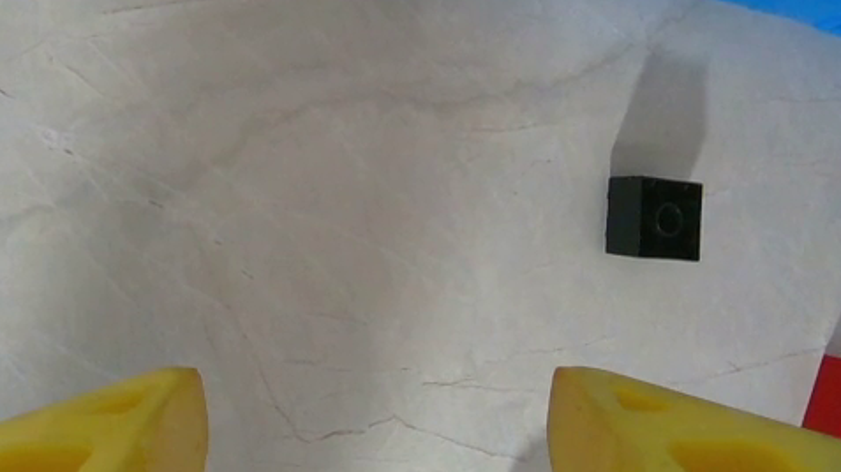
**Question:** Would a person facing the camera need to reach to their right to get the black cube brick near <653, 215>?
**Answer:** No

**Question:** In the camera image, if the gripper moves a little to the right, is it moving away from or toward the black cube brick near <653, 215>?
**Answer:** Toward

